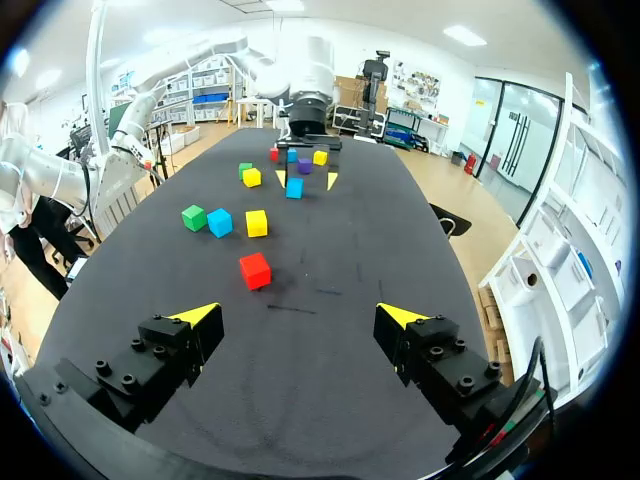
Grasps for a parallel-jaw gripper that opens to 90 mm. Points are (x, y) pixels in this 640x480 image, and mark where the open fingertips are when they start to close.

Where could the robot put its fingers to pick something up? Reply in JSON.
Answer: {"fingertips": [[241, 229], [272, 227]]}

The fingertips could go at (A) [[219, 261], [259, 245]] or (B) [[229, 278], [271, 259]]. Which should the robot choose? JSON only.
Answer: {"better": "B", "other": "misses"}

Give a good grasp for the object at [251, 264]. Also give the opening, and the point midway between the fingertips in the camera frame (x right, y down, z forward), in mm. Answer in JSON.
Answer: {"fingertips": [[236, 282], [273, 269]], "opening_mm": 52, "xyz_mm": [-65, 56, 264]}

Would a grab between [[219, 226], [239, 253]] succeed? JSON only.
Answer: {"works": false, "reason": "finger_hits_object"}

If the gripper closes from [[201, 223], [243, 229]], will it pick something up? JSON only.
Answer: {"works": false, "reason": "blocked"}

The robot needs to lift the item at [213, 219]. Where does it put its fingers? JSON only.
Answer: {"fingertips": [[204, 235], [237, 222]]}

